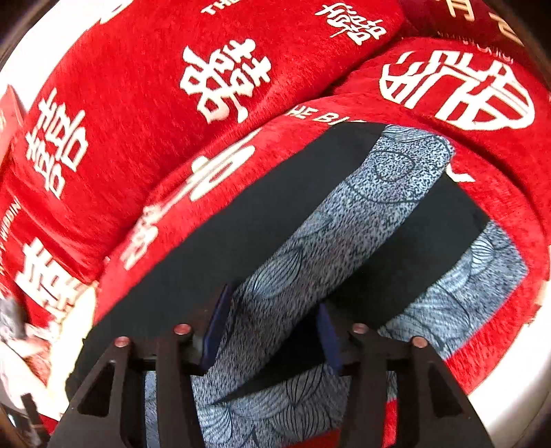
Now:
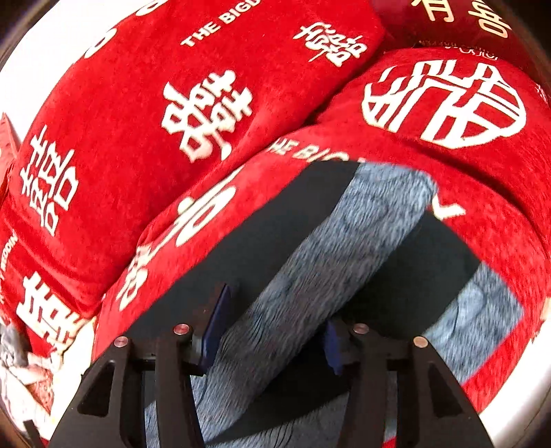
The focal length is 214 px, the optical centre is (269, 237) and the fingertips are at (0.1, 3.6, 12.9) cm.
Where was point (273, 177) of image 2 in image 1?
[295, 137]
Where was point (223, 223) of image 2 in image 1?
[243, 177]
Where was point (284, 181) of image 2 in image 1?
[307, 140]
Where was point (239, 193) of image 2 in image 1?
[258, 150]
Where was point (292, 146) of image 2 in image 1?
[311, 112]
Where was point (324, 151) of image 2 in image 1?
[344, 118]
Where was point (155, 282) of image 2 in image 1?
[167, 236]
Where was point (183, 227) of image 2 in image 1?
[198, 183]
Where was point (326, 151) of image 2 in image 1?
[346, 118]
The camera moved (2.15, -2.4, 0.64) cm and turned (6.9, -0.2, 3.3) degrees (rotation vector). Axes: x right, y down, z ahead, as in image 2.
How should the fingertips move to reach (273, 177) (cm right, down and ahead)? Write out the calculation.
Same point in image 1: (295, 137)
Lens distortion: small
With the camera's turn undone = (295, 137) rotated by (-6.9, 0.2, -3.3) degrees = (290, 166)
Shift in x = 290 − 273 = 17 px
Pixels from centre = 290 − 269 = 21 px
Depth = (focal length × move right − pixels from centre × move ahead) / shift = (214 × 2.15 − 21 × 0.64) / 17 = (460.1 − 13.44) / 17 = 446.66 / 17 = 26.3 cm
Right of the camera = (x − centre x) × depth / focal length = (273 − 269) × 26.3 / 214 = 0.5 cm
Down from the camera = (y − centre y) × depth / focal length = (177 − 237) × 26.3 / 214 = -7.4 cm
Offset = (right, down, depth) − fingertips = (0.5, -7.4, 26.3) − (0.1, 3.6, 12.9) = (0.4, -11.0, 13.4) cm
Is that point where the fingertips would close? no
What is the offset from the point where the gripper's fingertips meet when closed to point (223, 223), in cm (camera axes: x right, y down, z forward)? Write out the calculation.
Same point in image 1: (243, 177)
Lens distortion: small
With the camera's turn undone = (243, 177) rotated by (-6.9, 0.2, -3.3) degrees = (242, 206)
Shift in x = 242 − 223 = 19 px
Pixels from centre = 242 − 269 = -27 px
Depth = (focal length × move right − pixels from centre × move ahead) / shift = (214 × 2.15 − (-27) × 0.64) / 19 = (460.1 − (-17.28)) / 19 = 477.38 / 19 = 25.1 cm
Right of the camera = (x − centre x) × depth / focal length = (223 − 269) × 25.1 / 214 = -5.4 cm
Down from the camera = (y − centre y) × depth / focal length = (223 − 237) × 25.1 / 214 = -1.6 cm
Offset = (right, down, depth) − fingertips = (-5.4, -1.6, 25.1) − (0.1, 3.6, 12.9) = (-5.5, -5.2, 12.2) cm
Is that point where the fingertips would close? no
